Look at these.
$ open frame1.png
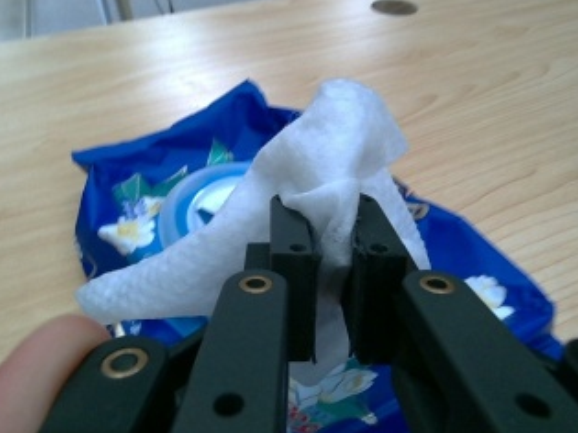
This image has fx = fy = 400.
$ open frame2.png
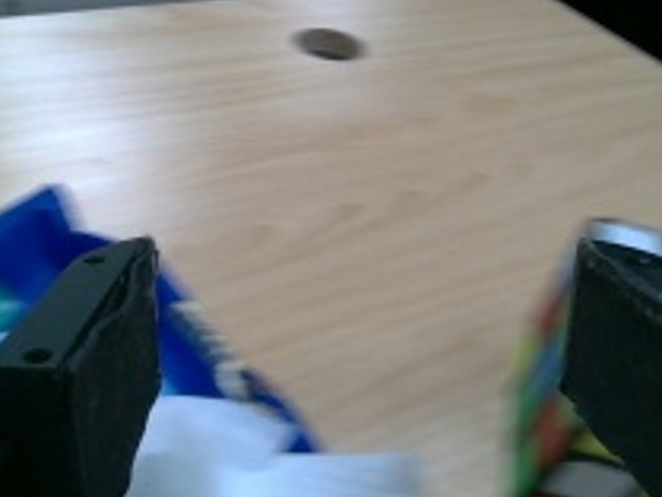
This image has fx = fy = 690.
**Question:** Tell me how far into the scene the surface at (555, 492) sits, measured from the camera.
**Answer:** The surface at (555, 492) sits about 16cm away.

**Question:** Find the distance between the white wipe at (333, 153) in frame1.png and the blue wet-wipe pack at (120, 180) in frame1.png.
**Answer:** ~13cm

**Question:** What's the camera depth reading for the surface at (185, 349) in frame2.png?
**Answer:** That's 22cm.

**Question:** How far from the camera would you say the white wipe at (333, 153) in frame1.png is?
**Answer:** About 10cm.

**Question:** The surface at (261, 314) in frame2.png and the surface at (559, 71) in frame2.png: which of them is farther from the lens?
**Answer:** The surface at (559, 71) in frame2.png, by depth.

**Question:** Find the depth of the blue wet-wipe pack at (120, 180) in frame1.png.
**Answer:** That's 19cm.

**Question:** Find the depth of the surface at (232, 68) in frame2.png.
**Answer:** Around 44cm.

